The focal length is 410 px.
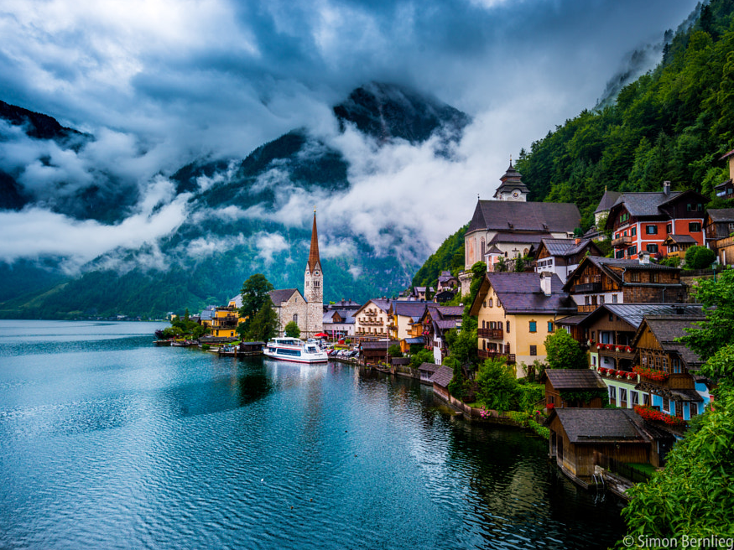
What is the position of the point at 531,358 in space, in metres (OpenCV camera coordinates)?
(15.72, 7.97, 39.00)

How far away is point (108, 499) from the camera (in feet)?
81.1

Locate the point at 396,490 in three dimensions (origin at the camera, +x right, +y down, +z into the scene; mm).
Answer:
(1782, 12895, 24684)

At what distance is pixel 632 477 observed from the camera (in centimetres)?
2052

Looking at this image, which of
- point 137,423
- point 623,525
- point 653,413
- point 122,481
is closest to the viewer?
point 623,525

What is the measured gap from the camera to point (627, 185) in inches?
2873

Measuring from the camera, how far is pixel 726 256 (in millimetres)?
37876

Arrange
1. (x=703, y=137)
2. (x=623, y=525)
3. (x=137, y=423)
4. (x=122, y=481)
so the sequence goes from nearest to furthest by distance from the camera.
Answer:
(x=623, y=525) < (x=122, y=481) < (x=137, y=423) < (x=703, y=137)

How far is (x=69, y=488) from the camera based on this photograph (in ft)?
86.2

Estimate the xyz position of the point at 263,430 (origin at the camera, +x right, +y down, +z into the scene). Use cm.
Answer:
(-945, 1433, 3828)

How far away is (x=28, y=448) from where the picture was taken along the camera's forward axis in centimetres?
3365

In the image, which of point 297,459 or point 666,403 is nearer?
point 666,403

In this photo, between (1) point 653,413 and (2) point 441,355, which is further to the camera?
(2) point 441,355

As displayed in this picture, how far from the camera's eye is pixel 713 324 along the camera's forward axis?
16.8 meters

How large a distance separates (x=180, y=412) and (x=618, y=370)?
41.5 metres

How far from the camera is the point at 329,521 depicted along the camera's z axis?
21.5 m

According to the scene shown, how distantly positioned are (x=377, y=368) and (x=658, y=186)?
52.7 meters

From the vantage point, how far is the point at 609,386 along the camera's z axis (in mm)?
29323

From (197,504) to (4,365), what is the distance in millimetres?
79048

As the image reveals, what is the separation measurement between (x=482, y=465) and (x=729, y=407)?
2123cm

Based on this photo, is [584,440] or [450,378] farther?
[450,378]

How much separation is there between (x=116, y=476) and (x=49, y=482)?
3.84 metres

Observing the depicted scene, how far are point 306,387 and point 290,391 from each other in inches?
119
